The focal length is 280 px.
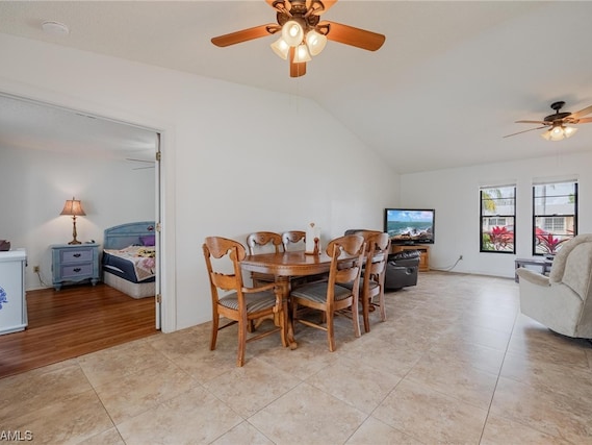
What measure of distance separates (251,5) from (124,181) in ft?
15.9

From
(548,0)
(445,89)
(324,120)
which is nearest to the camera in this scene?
(548,0)

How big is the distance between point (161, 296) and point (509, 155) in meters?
6.26

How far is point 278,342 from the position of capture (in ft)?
8.34

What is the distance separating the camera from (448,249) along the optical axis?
6176 mm

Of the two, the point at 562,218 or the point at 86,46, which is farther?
the point at 562,218

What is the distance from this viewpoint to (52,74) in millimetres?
2153

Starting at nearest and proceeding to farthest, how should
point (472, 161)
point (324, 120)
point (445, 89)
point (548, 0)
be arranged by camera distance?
point (548, 0), point (445, 89), point (324, 120), point (472, 161)

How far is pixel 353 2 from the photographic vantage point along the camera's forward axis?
81.8 inches

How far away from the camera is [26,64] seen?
2.05 meters

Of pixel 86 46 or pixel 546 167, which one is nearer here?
pixel 86 46

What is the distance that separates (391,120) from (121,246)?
221 inches

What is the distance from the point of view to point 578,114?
3.08m

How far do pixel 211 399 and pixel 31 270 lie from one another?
4771mm

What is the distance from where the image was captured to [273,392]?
5.87ft

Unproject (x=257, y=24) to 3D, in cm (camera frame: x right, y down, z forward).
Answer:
(-32, -164, 228)

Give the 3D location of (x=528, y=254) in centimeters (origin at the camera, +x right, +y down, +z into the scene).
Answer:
(445, 62, 526)

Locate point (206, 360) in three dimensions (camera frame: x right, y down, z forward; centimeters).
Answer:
(-72, 111, 222)

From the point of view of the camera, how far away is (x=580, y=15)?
2.33 m

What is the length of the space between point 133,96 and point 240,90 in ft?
4.13

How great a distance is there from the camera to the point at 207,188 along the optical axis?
3075 millimetres

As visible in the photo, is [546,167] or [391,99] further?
[546,167]

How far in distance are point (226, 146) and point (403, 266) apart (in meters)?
3.10
